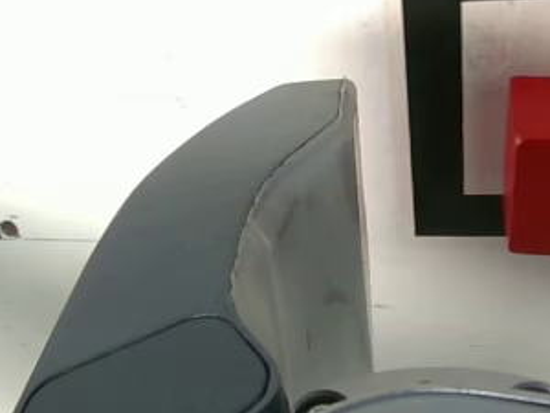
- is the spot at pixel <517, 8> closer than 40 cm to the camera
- Yes.
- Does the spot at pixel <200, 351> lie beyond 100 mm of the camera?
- No.
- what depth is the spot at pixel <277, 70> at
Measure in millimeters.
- 235 mm.
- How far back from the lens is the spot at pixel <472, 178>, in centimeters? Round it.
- 24 cm.
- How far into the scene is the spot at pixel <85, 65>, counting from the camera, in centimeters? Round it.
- 25 cm.
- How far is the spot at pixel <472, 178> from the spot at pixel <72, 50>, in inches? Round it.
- 6 in.
